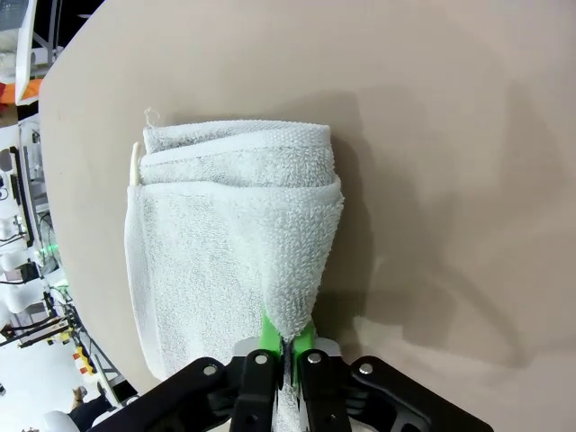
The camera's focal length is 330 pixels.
### Can you measure the point at [49, 397] to the point at [247, 134]? Give it in centimetres.
358.5

### Out of the point at [247, 134] and the point at [93, 287], which is closer in?
point at [247, 134]

### whether the point at [49, 397] is farther from the viewer than the point at [168, 25]
Yes

